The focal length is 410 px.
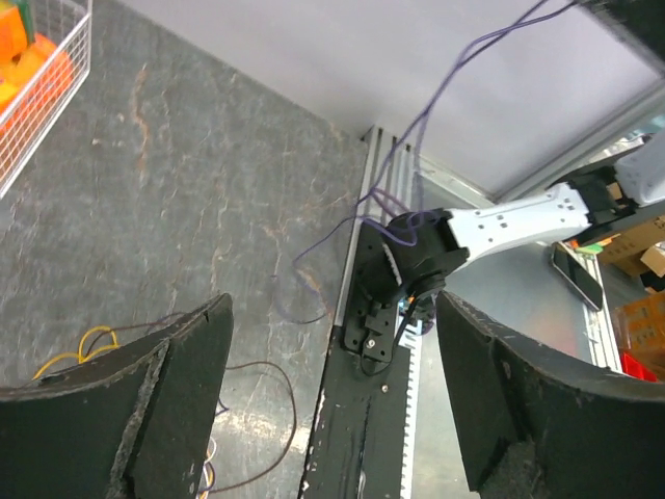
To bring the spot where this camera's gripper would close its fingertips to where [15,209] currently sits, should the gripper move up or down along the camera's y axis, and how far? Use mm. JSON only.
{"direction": "up", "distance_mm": 58}

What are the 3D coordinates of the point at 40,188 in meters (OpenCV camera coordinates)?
(-0.292, -0.061, 0.394)

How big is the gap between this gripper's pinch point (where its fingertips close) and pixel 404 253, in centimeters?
28.7

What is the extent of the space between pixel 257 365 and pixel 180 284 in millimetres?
116

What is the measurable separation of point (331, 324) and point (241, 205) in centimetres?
18.3

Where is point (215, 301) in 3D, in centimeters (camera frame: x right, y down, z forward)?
(-4.0, 1.7, 13.4)

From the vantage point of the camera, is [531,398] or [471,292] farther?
[471,292]

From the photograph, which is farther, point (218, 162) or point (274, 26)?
point (274, 26)

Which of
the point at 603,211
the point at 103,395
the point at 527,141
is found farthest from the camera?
the point at 527,141

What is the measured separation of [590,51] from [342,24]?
345 mm

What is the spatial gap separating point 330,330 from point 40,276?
0.30m

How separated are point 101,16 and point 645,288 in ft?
10.95

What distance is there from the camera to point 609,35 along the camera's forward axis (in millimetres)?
539

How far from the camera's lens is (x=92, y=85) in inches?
18.63

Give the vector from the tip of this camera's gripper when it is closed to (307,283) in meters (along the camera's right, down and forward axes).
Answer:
(-0.037, 0.020, 0.349)

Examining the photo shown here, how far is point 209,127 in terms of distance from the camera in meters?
0.53

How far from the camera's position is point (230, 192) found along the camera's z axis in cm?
50.1

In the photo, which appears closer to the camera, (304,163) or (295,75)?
(304,163)

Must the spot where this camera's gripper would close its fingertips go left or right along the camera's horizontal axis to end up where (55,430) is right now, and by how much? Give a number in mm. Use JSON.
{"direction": "left", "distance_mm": 37}

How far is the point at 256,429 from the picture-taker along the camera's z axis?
0.39 m

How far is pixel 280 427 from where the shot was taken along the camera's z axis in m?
0.41

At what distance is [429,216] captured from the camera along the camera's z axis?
0.44 m

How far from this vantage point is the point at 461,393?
4.70 inches

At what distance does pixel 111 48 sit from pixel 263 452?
1.683ft

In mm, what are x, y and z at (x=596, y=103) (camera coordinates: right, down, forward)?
(391, -223, 611)

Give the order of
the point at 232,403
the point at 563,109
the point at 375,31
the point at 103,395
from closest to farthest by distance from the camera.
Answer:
the point at 103,395 → the point at 232,403 → the point at 375,31 → the point at 563,109

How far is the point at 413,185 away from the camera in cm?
68.8
